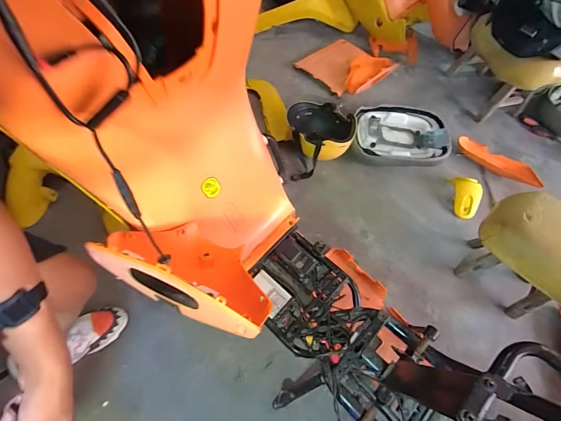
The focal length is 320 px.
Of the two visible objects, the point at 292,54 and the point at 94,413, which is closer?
the point at 94,413

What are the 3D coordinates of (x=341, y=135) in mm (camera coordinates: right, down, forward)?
(227, -282, 1214)

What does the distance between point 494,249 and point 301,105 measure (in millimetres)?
793

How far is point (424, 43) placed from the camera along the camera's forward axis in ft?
5.379

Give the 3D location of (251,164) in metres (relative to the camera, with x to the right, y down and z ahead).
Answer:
(-0.059, -0.094, 0.654)

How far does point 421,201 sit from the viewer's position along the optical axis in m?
1.227

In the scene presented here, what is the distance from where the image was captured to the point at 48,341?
39.5 cm

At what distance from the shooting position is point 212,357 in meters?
0.891

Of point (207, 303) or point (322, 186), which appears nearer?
point (207, 303)

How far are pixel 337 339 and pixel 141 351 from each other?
54.5cm

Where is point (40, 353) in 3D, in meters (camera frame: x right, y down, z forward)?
(-0.291, 0.174, 0.394)

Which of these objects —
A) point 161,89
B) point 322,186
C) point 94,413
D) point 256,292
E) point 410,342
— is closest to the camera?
point 161,89

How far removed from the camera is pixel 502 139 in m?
1.426

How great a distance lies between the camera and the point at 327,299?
29.34 inches

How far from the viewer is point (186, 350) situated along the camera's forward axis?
0.890 m

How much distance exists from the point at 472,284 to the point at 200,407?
0.920 m

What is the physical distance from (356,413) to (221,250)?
0.430 m

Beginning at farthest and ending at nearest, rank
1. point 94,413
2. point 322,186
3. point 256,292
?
point 322,186 → point 94,413 → point 256,292

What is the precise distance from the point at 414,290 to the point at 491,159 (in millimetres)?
677

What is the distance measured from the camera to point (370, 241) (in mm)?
1101

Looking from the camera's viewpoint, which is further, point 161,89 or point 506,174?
point 506,174

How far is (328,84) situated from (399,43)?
0.453 meters

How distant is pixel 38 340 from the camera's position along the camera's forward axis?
39.1 centimetres
